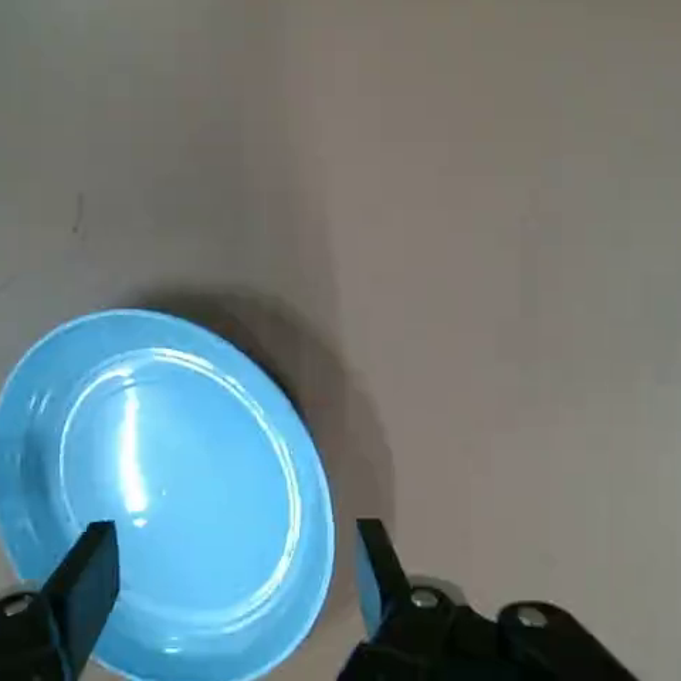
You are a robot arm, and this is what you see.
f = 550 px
<question>How much further along its pointing direction must the tool tip go to reach the level of the blue plate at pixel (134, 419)?
[a] 0.194 m
[b] 0.067 m
[c] 0.136 m
[d] 0.096 m</question>
<answer>c</answer>
<question>To grab the blue plate, do I steer left or right?
[a] right
[b] left</question>
<answer>b</answer>
